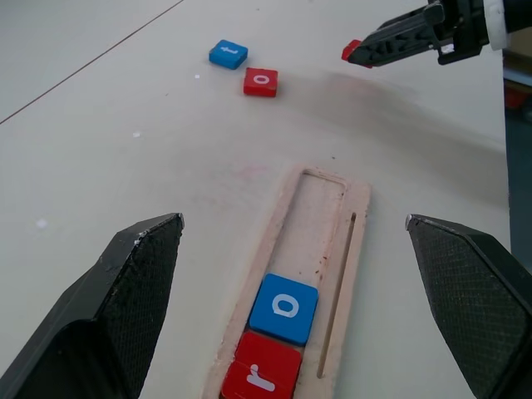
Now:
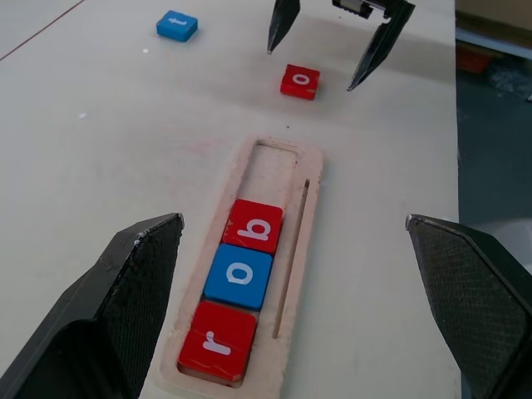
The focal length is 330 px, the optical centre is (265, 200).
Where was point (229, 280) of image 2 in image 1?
[275, 312]
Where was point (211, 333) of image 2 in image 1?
[255, 366]
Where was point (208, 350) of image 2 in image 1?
[252, 384]
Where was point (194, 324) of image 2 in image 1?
[237, 355]
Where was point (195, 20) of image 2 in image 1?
[246, 49]
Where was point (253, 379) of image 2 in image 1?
out of view
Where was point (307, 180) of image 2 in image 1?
[354, 214]
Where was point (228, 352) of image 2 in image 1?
[272, 389]
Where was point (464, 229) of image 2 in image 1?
on the gripper
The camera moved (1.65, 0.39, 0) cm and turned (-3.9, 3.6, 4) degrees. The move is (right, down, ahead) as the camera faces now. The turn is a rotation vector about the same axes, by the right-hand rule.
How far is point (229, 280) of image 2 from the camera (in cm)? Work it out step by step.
In image 1: (275, 312)
Lens distortion: small
Corrected for the turn = (275, 312) rotated by (3.9, -3.6, -4) degrees = (261, 287)
Parallax in x = 261 − 229 = 32 px
Pixels from centre = 261 − 265 = -4 px
Depth = (focal length × move right − pixels from centre × move ahead) / parallax = (330 × 1.65 − (-4) × 0) / 32 = (544.5 − 0) / 32 = 544.5 / 32 = 17.0 cm
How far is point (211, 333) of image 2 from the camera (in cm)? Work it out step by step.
In image 1: (255, 366)
Lens distortion: small
Corrected for the turn = (255, 366) rotated by (3.9, -3.6, -4) degrees = (245, 340)
Parallax in x = 245 − 211 = 34 px
Pixels from centre = 245 − 265 = -20 px
Depth = (focal length × move right − pixels from centre × move ahead) / parallax = (330 × 1.65 − (-20) × 0) / 34 = (544.5 − 0) / 34 = 544.5 / 34 = 16.0 cm
